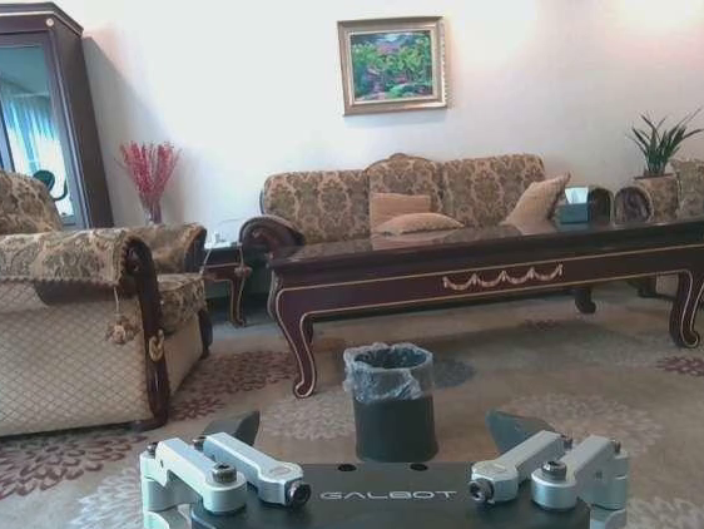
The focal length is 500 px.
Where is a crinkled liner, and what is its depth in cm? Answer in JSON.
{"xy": [382, 372], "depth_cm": 121.8}
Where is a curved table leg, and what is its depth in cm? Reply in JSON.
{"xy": [585, 297], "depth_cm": 260.4}
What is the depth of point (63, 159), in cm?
320.2
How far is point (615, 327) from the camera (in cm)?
232.5
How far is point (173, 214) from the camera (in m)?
3.714
